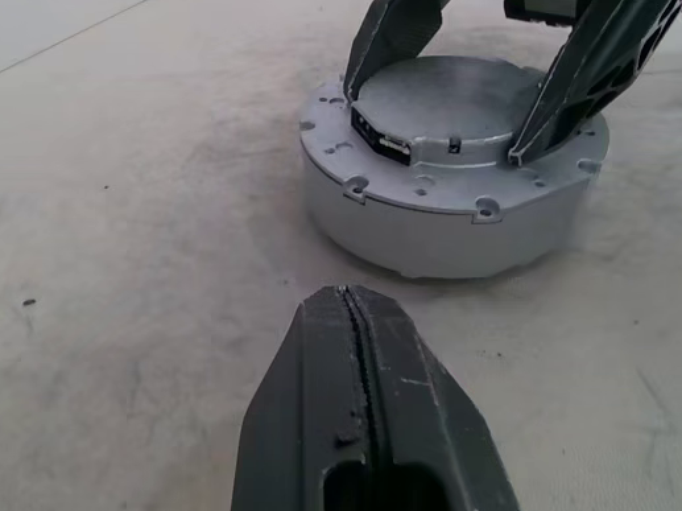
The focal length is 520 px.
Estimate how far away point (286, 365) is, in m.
0.07
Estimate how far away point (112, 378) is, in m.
0.13
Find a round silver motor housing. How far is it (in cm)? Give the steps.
Pixel: (410, 184)
Opposite edges: (305, 167), (599, 167)
Apparent span = 599 - 305 = 294 px
True span ≈ 8.0 cm
Distance = focal length * true span / apparent span = 520 * 8.0 / 294 = 14.1 cm
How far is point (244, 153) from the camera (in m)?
0.20
